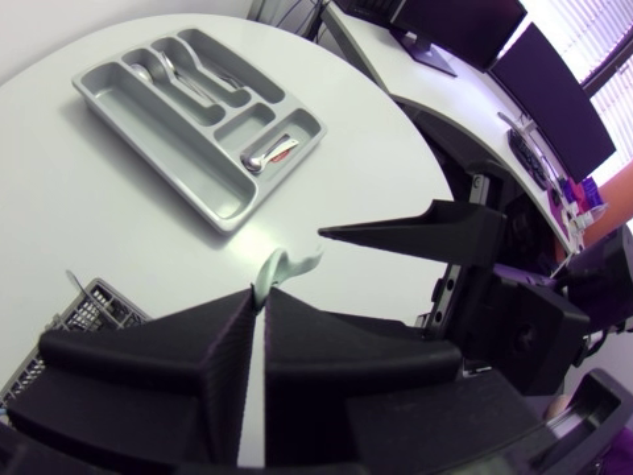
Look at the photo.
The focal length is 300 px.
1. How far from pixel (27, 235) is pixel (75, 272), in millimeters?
94 millimeters
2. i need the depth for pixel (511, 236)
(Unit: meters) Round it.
1.67 meters
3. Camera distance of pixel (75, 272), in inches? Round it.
11 inches
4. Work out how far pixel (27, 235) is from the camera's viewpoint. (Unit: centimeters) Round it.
25 centimeters
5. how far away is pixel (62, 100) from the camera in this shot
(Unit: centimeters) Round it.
33 centimeters
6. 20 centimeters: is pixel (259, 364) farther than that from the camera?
yes
